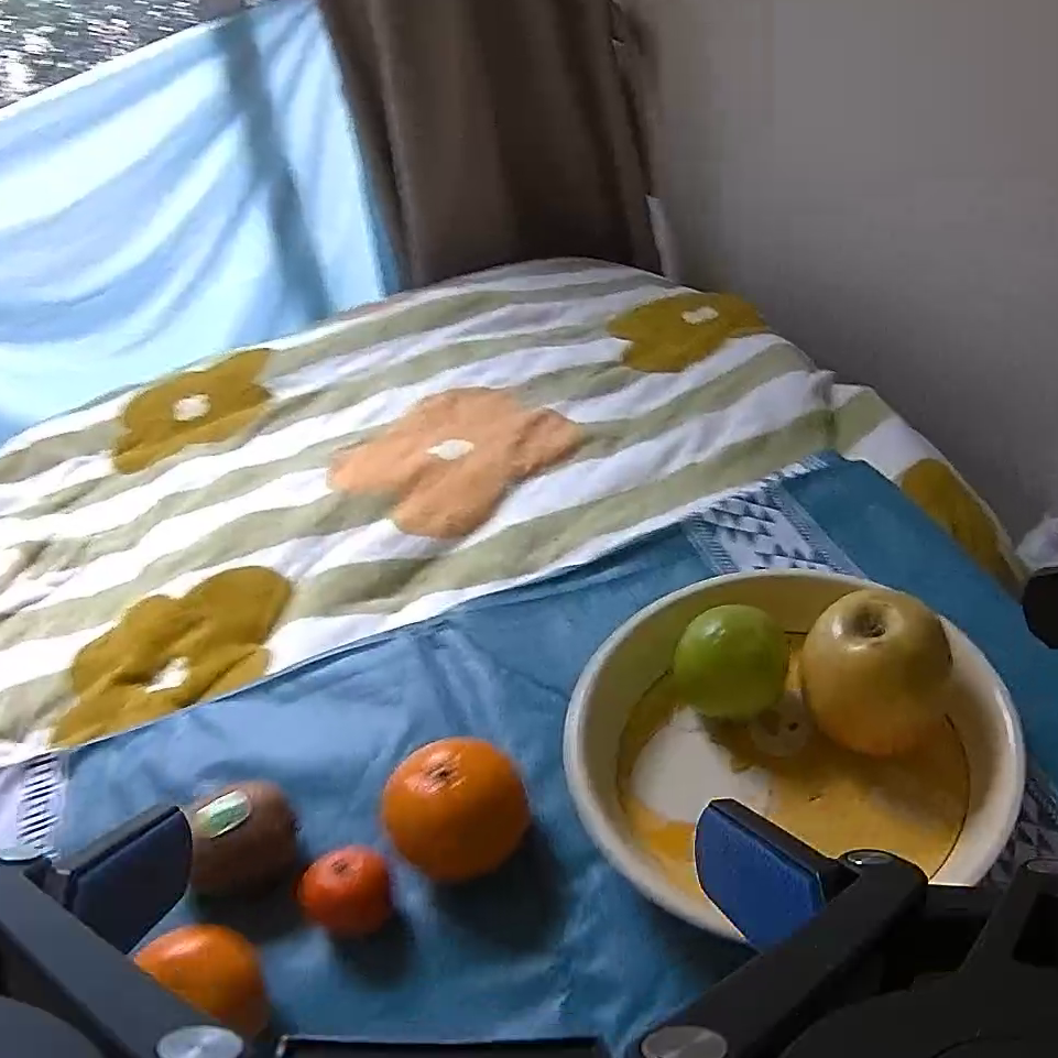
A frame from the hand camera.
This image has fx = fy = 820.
If I put my fingers on the right side of the yellow apple, from the camera's view, are they between the yellow apple and the kiwi?
Answer: no
The green fruit at (728,660) gets reached by a sideways scan starting at the image centre if the scan goes which way, left or right?
Answer: right
With y measured upward from the image's bottom edge, which of the yellow apple or the kiwi comes first when sorting by y ascending?
Answer: the kiwi
If you swept your gaze across the photo from one side edge to the other, which edge, left or right, should you start from to reach the yellow apple as early as possible?
Answer: right
If you were aiming the camera, would you swing it left or right to put the green fruit at (728,660) dead centre?
Answer: right
